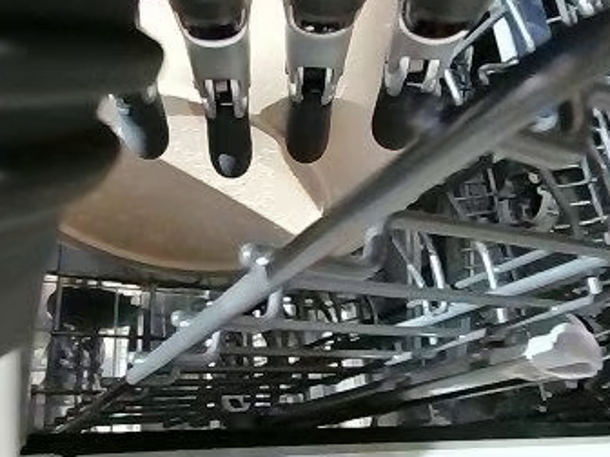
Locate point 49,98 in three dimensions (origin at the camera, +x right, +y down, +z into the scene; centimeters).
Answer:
(-2.3, -1.2, 5.0)

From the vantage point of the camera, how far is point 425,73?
0.483 ft

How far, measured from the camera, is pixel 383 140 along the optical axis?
0.557ft

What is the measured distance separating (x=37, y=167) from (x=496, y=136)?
45 mm

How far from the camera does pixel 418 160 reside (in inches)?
2.64

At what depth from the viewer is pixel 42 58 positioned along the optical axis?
4.9 centimetres

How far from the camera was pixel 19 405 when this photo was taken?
6.8 cm

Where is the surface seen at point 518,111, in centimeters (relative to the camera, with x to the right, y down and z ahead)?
(2.0, -1.1, 5.9)

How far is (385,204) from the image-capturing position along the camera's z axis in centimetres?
7.2

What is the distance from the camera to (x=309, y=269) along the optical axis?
102mm

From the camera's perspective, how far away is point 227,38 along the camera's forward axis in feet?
0.440
